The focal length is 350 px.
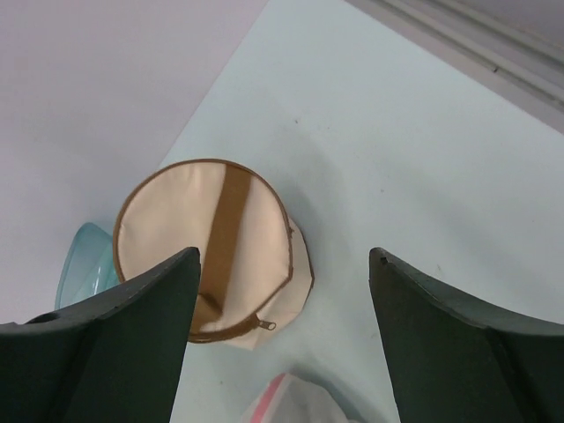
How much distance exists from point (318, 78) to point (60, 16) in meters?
0.369

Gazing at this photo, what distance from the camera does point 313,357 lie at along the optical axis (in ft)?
1.439

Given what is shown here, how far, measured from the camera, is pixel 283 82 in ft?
1.888

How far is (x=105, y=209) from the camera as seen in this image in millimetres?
715

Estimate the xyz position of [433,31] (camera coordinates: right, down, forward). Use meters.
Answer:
(0.189, -0.234, 0.442)

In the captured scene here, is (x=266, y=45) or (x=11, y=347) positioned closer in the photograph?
(x=11, y=347)

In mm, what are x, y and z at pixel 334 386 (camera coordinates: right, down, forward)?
(57, 209, 413)

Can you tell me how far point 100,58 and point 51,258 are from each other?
449 millimetres

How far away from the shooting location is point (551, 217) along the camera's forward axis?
32.2cm

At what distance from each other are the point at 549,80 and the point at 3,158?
75.7 centimetres

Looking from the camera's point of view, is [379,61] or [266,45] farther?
[266,45]

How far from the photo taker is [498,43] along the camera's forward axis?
38.7cm

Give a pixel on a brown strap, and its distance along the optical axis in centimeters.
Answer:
[225,229], 35.9 centimeters

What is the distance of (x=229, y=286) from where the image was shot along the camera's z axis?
1.157 ft

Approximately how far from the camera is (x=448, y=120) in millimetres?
399

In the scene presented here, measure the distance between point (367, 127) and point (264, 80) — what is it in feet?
0.769

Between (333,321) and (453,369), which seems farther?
(333,321)

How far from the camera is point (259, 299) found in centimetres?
34.6
